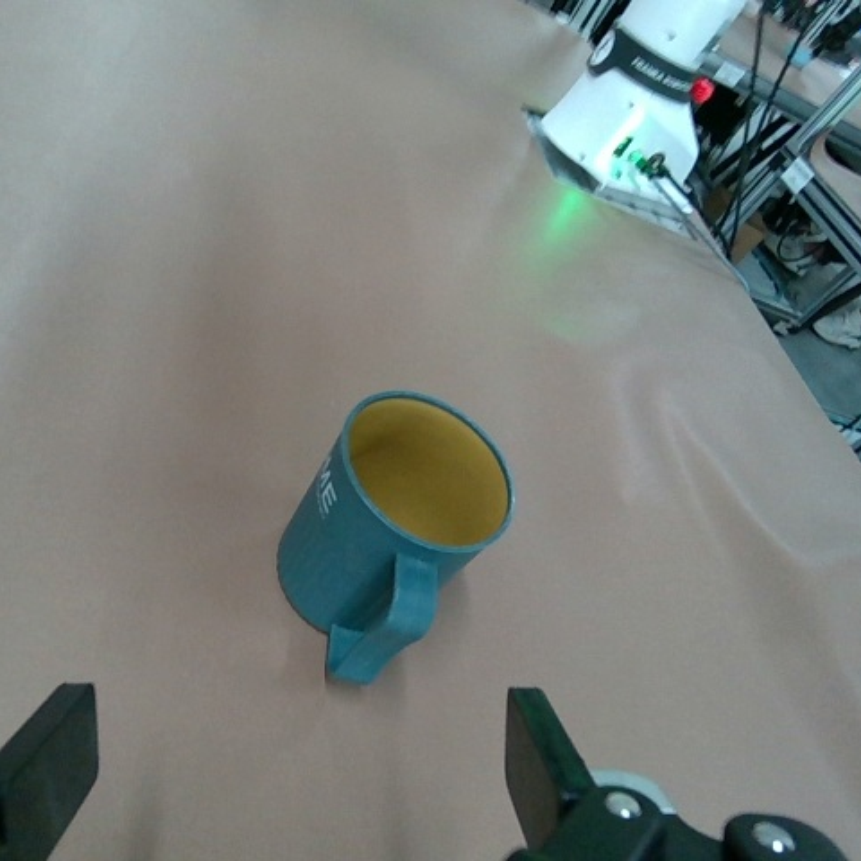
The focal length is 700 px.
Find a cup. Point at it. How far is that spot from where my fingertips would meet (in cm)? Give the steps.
Where the fingertips would meet: pixel (304, 701), depth ~ 16.4 cm
Cup: pixel (408, 497), depth ~ 32.6 cm
Forward = object depth - fingertip depth = 32.6 - 16.4 = 16.2 cm
Right of the fingertips ~ 3.8 cm
Down from the fingertips ~ -3.5 cm
Straight-line distance = sqrt(forward**2 + right**2 + down**2) = sqrt(16.2**2 + 3.8**2 + (-3.5)**2) = 17.0 cm
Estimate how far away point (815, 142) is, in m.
1.645
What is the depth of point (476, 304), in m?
0.573
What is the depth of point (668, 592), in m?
0.443
